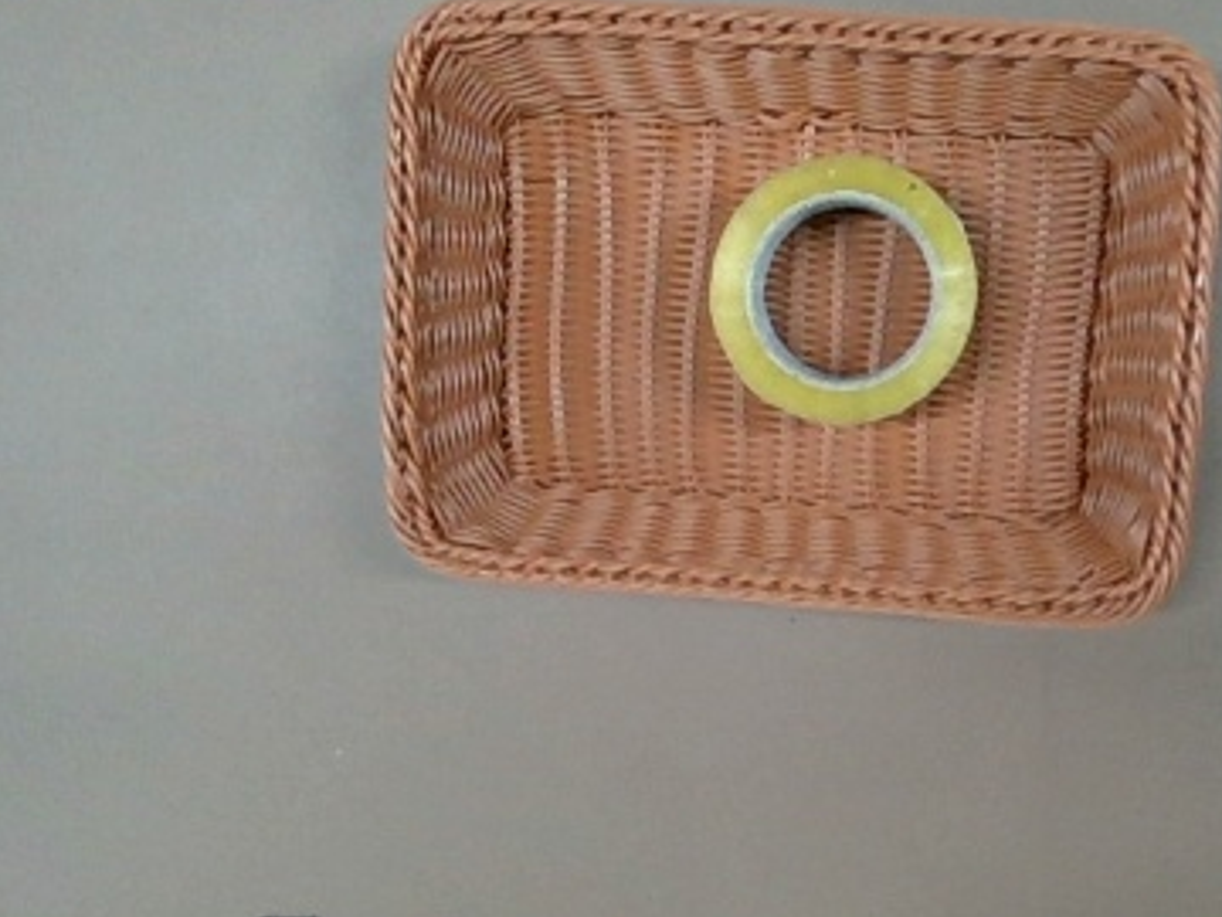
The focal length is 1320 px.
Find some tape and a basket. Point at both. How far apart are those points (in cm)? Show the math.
Tape: pixel (846, 293), depth ≈ 60.8 cm
Basket: pixel (456, 286), depth ≈ 59.4 cm
Offset across the image ≈ 17.7 cm
Depth offset = 60.8 − 59.4 = 1.4 cm
Distance = √(offset across the image² + depth offset²) = √(17.7² + 1.4²) = 17.8 cm
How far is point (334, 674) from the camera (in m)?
0.649
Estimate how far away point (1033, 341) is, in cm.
60.5
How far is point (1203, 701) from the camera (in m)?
0.624
